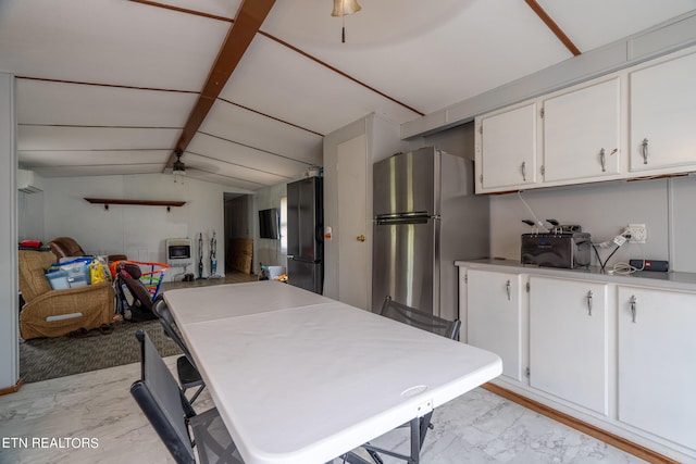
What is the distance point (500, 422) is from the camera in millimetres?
2191

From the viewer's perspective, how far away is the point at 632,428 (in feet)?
6.23

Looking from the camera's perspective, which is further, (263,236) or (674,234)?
(263,236)

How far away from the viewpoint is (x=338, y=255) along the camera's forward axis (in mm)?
3965

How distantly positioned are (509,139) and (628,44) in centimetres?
87

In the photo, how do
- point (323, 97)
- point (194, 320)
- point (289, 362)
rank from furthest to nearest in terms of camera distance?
point (323, 97), point (194, 320), point (289, 362)

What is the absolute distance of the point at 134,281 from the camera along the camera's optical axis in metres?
4.42

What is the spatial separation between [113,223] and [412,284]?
7.91 m

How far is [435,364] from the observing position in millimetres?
1097

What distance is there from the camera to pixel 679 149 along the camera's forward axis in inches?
72.1

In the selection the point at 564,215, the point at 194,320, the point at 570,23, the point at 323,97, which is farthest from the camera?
the point at 323,97

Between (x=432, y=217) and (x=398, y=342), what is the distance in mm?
1569

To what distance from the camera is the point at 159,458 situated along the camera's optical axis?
6.00ft

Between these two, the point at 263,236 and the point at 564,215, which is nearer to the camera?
the point at 564,215

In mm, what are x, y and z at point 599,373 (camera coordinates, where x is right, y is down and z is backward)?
(1593, 895, -2016)

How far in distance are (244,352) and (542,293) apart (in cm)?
209

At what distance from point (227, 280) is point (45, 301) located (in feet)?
15.5

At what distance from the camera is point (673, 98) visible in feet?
6.06

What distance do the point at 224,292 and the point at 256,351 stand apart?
4.23ft

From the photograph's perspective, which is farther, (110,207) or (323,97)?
(110,207)

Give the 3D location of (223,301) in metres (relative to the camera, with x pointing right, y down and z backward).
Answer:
(-0.82, 0.46, -2.09)

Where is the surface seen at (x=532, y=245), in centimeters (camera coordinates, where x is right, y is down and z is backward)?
(142, 10, -246)

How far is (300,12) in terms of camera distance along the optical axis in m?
2.11
